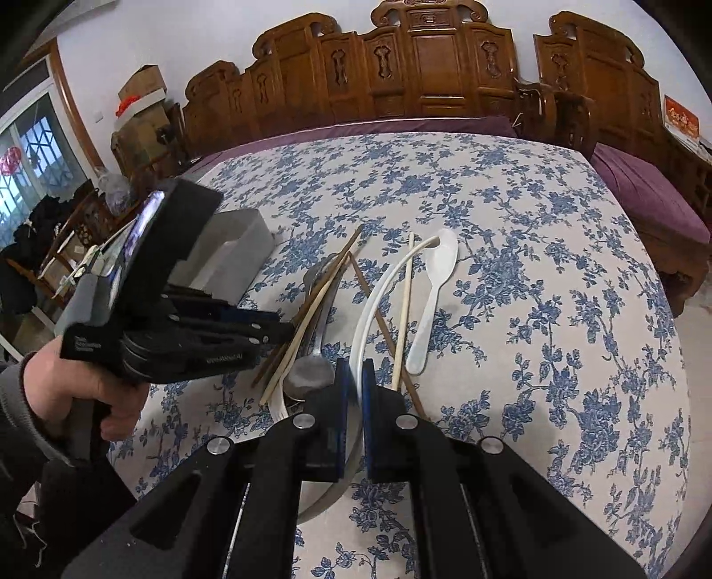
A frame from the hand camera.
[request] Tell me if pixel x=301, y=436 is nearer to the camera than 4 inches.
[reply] Yes
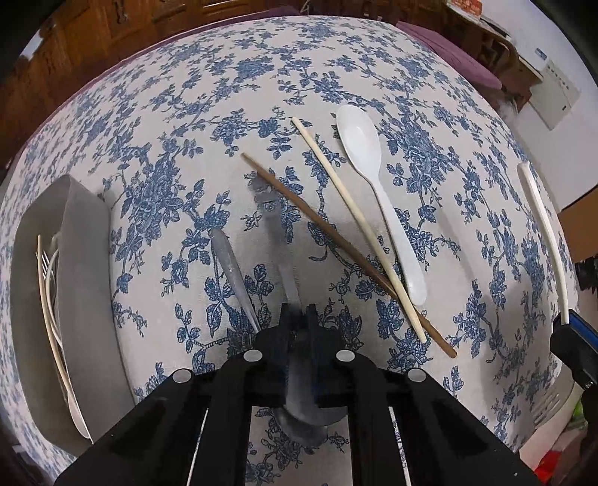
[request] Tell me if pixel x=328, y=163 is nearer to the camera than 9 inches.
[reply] Yes
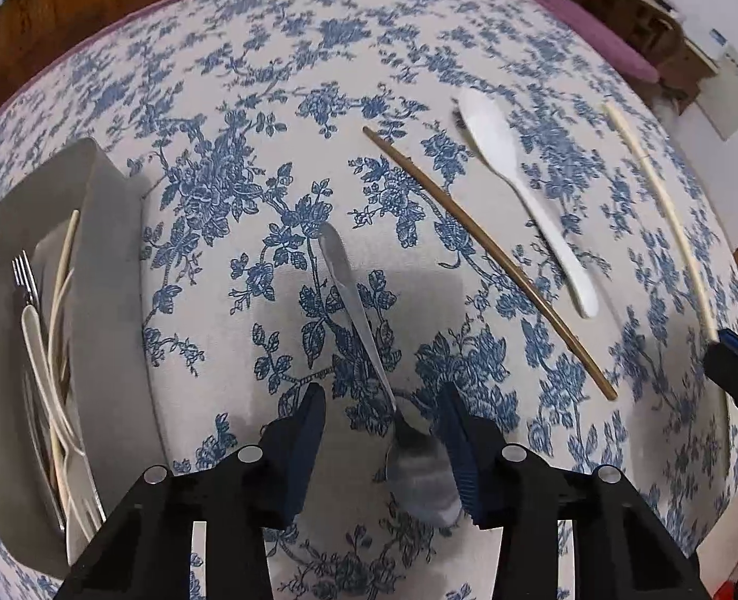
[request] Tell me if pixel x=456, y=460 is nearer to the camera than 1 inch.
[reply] No
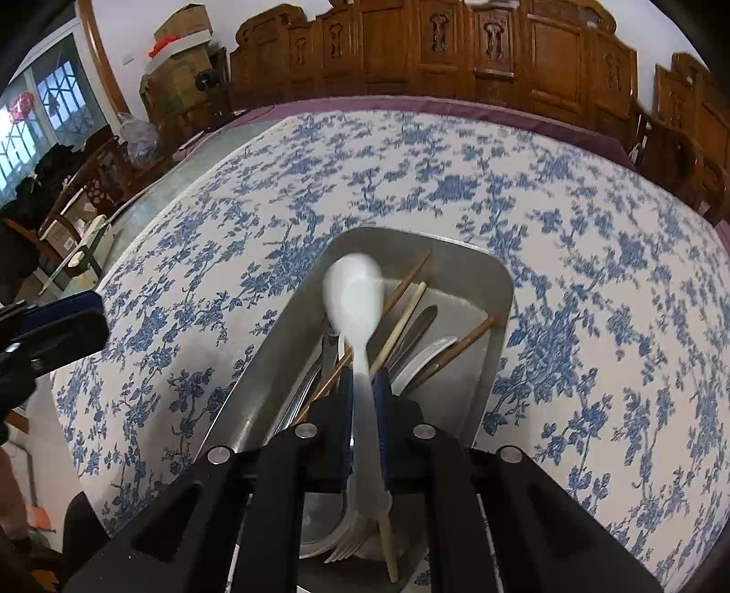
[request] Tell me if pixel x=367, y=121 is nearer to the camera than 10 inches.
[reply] No
